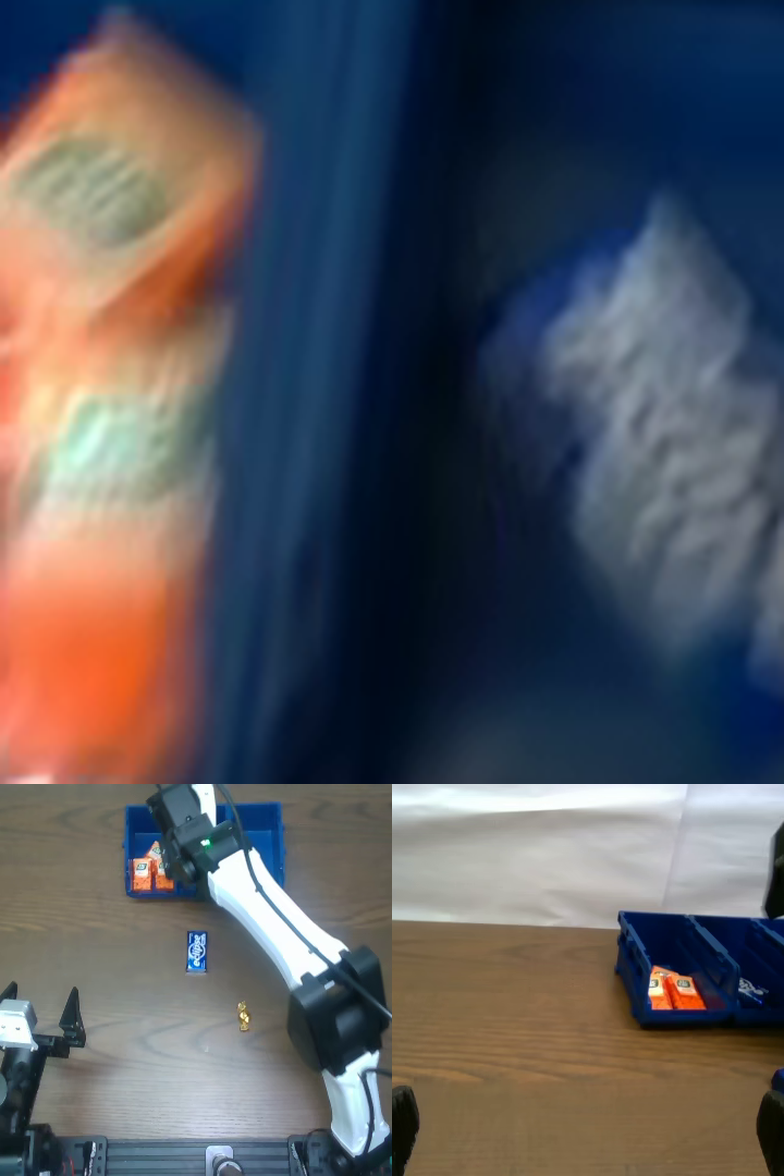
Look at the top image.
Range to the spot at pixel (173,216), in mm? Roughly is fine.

Estimated at 247 millimeters.

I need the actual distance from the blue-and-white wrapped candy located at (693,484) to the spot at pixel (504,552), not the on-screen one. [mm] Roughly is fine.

Estimated: 35 millimeters.

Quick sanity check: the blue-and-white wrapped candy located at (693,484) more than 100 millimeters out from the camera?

Yes.

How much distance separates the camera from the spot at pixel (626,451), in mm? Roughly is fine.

About 232 millimeters from the camera.

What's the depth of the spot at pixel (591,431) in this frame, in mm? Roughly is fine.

Looks like 237 millimeters.

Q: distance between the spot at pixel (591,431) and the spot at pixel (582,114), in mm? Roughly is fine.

roughly 58 millimeters

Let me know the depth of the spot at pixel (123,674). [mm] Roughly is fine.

Around 230 millimeters.

